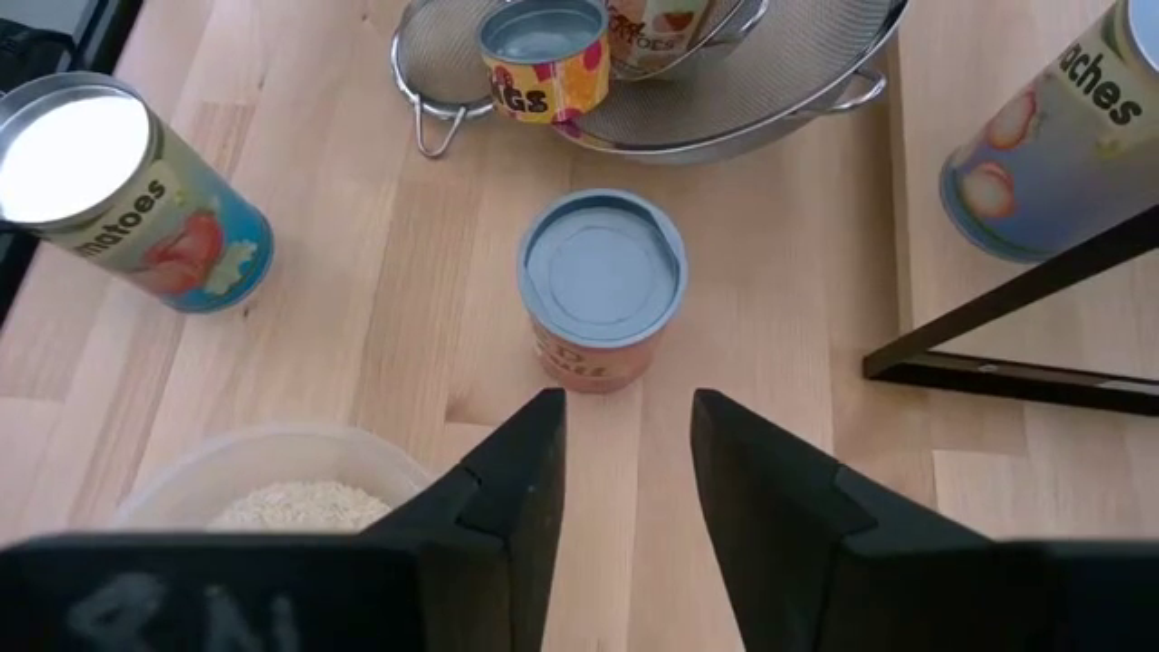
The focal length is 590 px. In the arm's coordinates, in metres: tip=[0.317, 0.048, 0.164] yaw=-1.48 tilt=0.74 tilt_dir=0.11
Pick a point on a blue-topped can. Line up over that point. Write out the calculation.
Blue-topped can: at (603, 290)
Where the gripper would land: (608, 508)
Gap right in the picture: about -0.004 m
Gap up in the picture: about 0.072 m
Picture right, in the arm's axes = (cos(yaw), sin(yaw)) = (cos(-1.48), sin(-1.48)) = (0.091, -0.996)
Picture up, in the arm's axes = (-sin(yaw), cos(yaw)) = (0.996, 0.091)
Move = gap right * picture right + gap up * picture up = -0.004 * (0.091, -0.996) + 0.072 * (0.996, 0.091) = (0.071, 0.011) m
Goal = tip + move = (0.317, 0.048) + (0.071, 0.011) = (0.388, 0.059) m
Distance to move = sqrt(0.071^2 + 0.011^2) = 0.072 m
Lined up to begin with (within 0.02 m)? 0.072 >= 0.02, so no
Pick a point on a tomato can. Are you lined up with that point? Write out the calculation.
Tomato can: at (127, 191)
Where the gripper would land: (608, 508)
Gap right in the picture: about -0.180 m
Gap up in the picture: about 0.103 m
Picture right, in the arm's axes = (cos(yaw), sin(yaw)) = (cos(-1.48), sin(-1.48)) = (0.091, -0.996)
Picture up, in the arm's axes = (-sin(yaw), cos(yaw)) = (0.996, 0.091)
Move = gap right * picture right + gap up * picture up = -0.180 * (0.091, -0.996) + 0.103 * (0.996, 0.091) = (0.086, 0.189) m
Goal = tip + move = (0.317, 0.048) + (0.086, 0.189) = (0.403, 0.237) m
Distance to move = sqrt(0.086^2 + 0.189^2) = 0.208 m
Lined up (within 0.02 m)? 0.208 >= 0.02, so no
